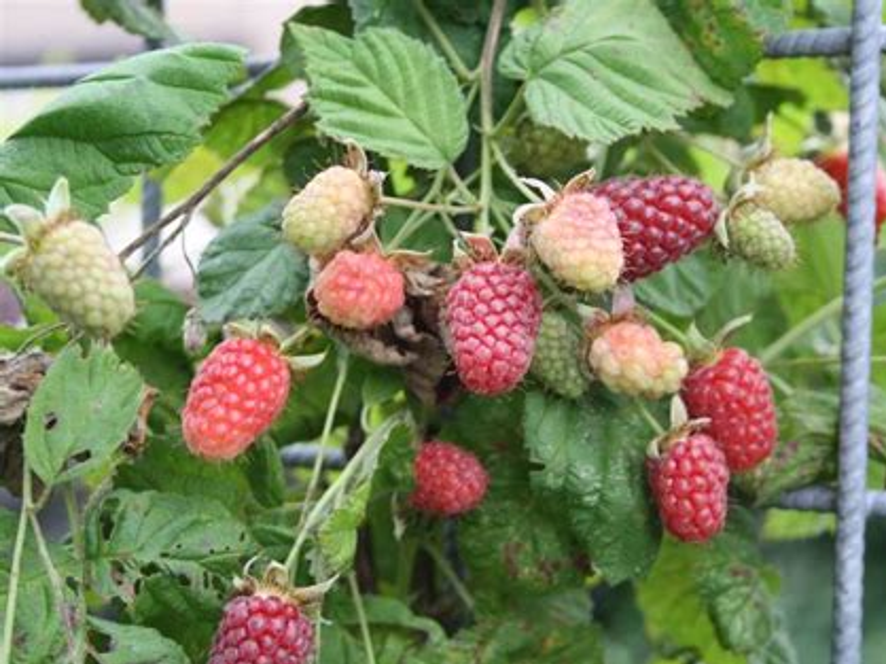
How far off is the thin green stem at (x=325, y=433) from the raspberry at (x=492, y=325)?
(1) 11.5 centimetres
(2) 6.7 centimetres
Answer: 2
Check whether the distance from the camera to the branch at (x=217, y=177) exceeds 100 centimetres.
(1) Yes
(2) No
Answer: 2
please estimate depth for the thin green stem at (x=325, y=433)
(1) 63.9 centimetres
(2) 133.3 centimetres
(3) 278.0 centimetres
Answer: 1
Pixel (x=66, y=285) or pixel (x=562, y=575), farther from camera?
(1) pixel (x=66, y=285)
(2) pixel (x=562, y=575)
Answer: 2
